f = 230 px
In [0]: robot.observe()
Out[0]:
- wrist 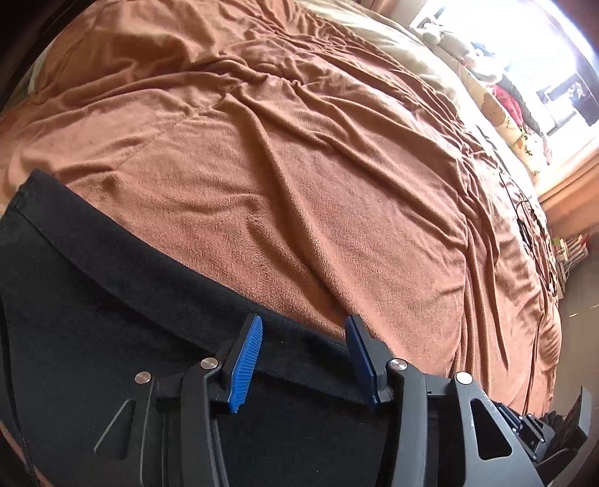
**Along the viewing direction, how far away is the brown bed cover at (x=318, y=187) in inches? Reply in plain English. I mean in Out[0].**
It's roughly 8.5in from the lens.

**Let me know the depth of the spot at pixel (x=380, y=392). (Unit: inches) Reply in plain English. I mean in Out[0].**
Roughly 2.7in.

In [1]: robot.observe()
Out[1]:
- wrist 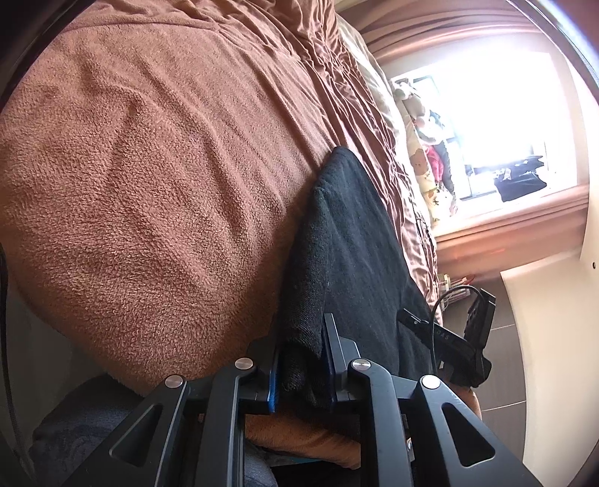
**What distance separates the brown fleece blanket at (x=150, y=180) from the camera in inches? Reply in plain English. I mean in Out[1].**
That's 3.3in.

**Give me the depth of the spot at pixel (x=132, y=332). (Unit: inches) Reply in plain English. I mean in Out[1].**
That's 2.6in.

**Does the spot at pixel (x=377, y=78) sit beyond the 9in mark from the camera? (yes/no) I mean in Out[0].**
Yes.

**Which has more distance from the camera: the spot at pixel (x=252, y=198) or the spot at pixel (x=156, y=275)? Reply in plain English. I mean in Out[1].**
The spot at pixel (x=252, y=198) is further away.

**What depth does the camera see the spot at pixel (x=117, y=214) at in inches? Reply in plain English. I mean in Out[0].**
Its depth is about 5.5in.

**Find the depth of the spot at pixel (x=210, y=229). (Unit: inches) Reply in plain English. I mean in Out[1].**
Estimated at 4.3in.

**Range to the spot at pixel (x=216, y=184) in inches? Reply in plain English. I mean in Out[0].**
Its depth is about 7.0in.

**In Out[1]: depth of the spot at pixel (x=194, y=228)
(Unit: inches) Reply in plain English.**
It's about 3.9in away.

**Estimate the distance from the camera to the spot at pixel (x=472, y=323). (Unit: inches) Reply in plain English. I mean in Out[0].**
Its depth is about 8.6in.

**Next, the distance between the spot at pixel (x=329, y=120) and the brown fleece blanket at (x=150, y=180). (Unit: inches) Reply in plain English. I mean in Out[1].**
Somewhere around 14.0in.

